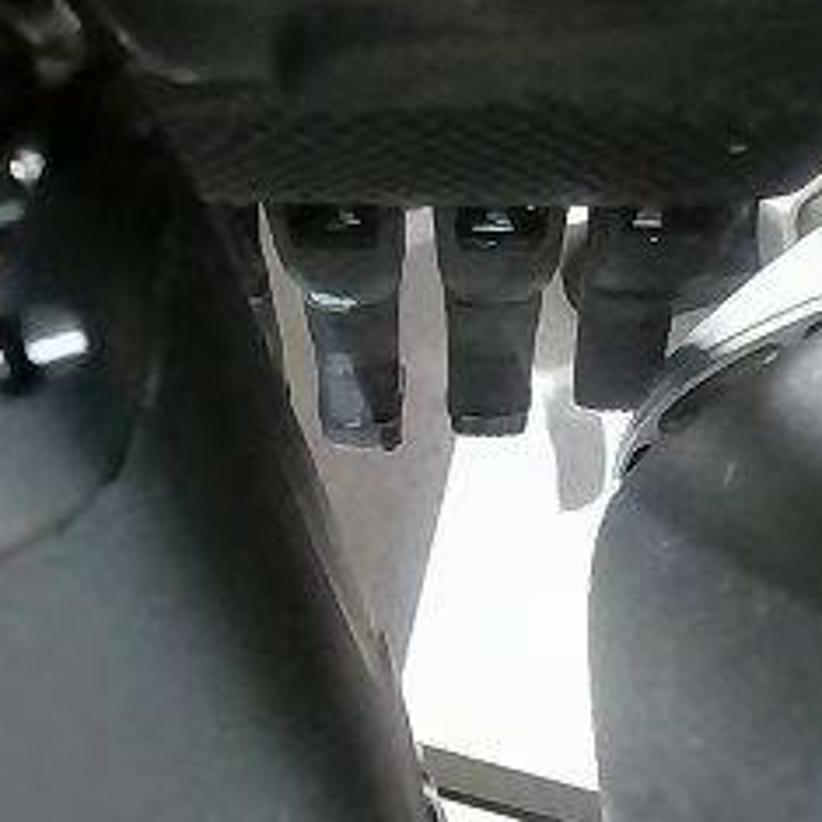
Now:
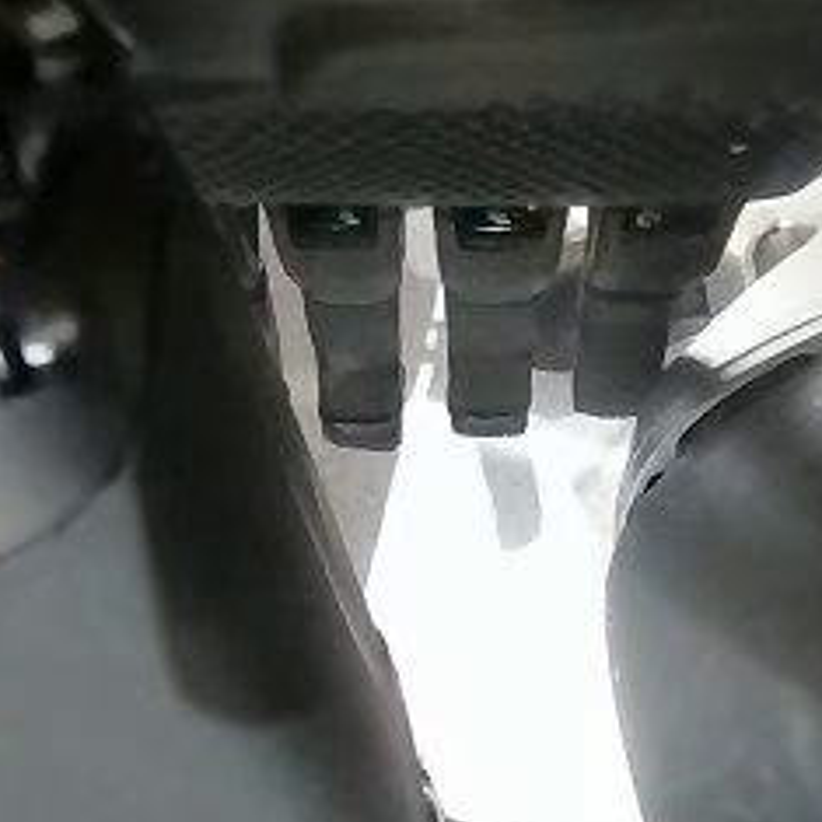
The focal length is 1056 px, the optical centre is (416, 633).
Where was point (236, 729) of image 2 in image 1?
on the gripper
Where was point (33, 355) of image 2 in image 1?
on the gripper
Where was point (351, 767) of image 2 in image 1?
on the gripper
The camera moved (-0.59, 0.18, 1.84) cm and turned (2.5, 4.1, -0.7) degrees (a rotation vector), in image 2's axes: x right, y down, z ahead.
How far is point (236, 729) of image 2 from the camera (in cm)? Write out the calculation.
In image 1: it moves with the camera, so can't triangulate
Depth ≈ 6.0 cm
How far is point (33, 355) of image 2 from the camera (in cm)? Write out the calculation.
In image 1: it moves with the camera, so can't triangulate
Depth ≈ 4.4 cm
